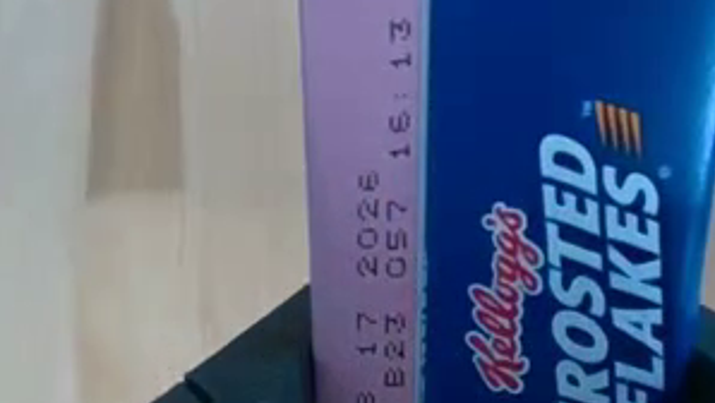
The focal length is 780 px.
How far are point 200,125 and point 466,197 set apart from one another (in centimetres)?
17.3

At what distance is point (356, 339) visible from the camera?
8.2 centimetres

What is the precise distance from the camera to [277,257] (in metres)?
0.237

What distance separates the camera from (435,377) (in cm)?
8.1

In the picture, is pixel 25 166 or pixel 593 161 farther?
pixel 25 166

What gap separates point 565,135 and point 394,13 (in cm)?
2.0

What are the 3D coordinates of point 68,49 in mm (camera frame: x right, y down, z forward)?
(-88, -47, 243)

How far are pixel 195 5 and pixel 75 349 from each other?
0.111 m

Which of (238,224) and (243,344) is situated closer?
(243,344)

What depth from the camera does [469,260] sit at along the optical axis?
0.078 m

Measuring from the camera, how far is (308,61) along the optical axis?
0.078m

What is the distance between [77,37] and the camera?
0.796 feet

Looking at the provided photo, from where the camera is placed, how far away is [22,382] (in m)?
0.250

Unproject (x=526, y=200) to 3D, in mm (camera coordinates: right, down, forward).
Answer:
(17, 0, 76)

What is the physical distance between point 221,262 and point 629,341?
0.176 meters

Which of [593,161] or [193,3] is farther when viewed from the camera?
[193,3]

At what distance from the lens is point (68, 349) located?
0.247m

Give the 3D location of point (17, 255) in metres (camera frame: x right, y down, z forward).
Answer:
(-0.104, 0.017, 0.248)

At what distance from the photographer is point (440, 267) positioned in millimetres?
78

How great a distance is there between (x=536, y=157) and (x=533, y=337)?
1.8cm

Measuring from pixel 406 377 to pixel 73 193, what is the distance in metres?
0.189
